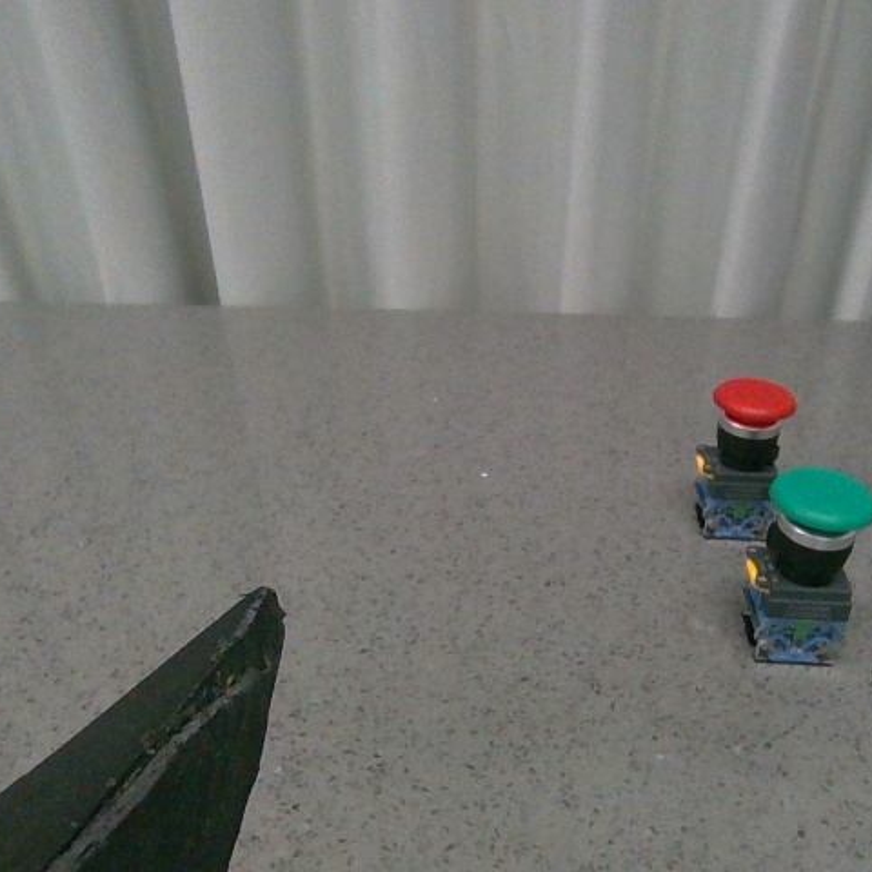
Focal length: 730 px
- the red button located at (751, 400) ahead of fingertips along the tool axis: 22.9 centimeters.
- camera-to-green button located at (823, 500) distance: 25.8 centimeters.
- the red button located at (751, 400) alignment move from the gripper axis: Right 10.7 centimeters, down 8.3 centimeters.
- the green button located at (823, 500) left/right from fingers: Right 10.5 centimeters.
